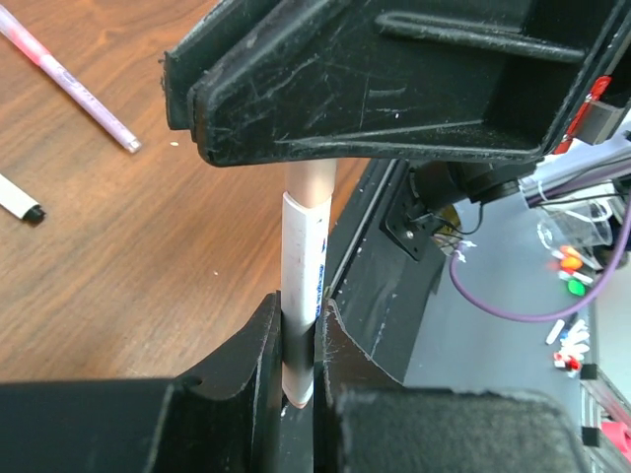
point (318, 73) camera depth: 6.4 centimeters
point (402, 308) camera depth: 42.1 centimeters
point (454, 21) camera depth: 7.2 centimeters
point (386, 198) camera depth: 46.2 centimeters
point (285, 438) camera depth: 29.7 centimeters
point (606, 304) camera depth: 85.4 centimeters
